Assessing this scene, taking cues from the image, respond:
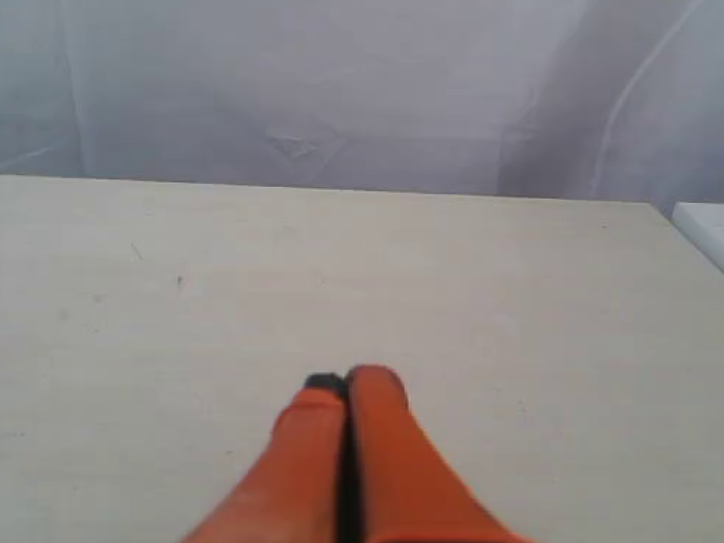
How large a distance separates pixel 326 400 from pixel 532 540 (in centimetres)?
29.7

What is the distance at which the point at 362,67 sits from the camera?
0.761 m

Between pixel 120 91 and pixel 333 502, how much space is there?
0.768 metres

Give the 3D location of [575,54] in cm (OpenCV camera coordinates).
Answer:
(22.7, -23.0, 76.0)

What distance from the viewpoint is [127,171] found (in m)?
0.820

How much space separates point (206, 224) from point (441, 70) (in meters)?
0.315

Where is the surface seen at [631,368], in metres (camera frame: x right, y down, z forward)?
(0.180, 0.065, 0.491)

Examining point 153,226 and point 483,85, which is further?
point 483,85

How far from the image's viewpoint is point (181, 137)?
0.799 m

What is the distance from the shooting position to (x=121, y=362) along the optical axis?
453mm

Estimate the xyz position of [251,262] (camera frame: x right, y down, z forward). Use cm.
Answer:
(-8.8, -0.8, 57.2)

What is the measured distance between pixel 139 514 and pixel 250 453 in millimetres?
65

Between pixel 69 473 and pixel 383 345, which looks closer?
pixel 69 473

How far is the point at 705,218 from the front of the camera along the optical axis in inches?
27.54

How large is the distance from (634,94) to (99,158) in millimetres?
598

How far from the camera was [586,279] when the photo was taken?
23.15 inches

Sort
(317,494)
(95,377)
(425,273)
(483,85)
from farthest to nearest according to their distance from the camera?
(483,85) > (425,273) > (95,377) > (317,494)

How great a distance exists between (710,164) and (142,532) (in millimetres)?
735

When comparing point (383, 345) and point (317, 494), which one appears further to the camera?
point (383, 345)

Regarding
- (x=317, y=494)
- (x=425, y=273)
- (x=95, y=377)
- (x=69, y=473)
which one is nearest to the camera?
(x=317, y=494)

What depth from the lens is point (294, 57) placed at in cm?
75.4

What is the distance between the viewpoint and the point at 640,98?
787 millimetres

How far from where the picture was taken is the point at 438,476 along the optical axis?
0.285 ft
